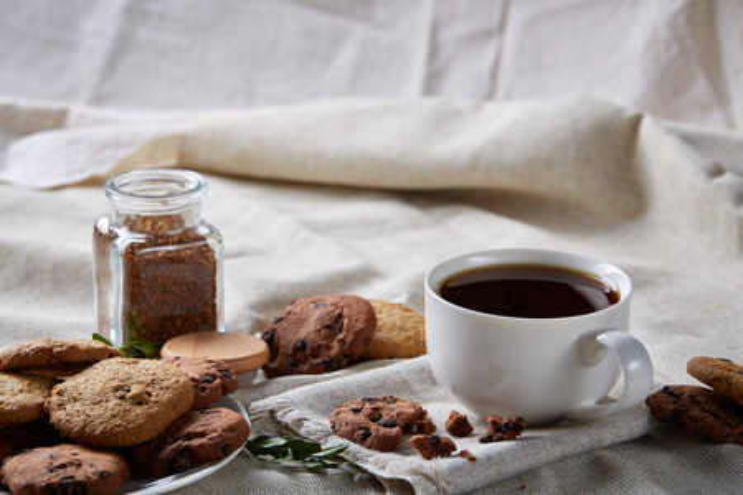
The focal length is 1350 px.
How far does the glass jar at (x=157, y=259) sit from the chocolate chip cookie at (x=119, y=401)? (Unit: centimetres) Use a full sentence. The distance from the chocolate chip cookie at (x=119, y=401) to the glass jar at (x=157, y=259) is 14.0 centimeters.
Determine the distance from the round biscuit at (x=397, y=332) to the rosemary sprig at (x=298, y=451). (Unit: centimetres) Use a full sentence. The rosemary sprig at (x=298, y=451) lies at a distance from the round biscuit at (x=397, y=332) of about 12.6 centimeters.
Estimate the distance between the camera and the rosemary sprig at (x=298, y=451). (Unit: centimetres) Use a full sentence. Measured from the camera, the rosemary sprig at (x=298, y=451) is 63.1 centimeters away.
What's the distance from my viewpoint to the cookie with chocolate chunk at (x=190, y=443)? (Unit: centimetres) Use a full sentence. From the look of it, the cookie with chocolate chunk at (x=190, y=443) is 58.1 centimeters from the camera.
